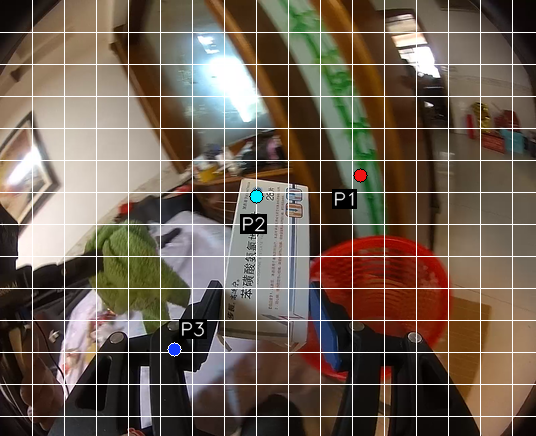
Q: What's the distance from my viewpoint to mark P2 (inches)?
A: 5.5 inches.
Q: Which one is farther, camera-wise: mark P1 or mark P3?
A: Mark P1.
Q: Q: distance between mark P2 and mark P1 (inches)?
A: 19.8 inches.
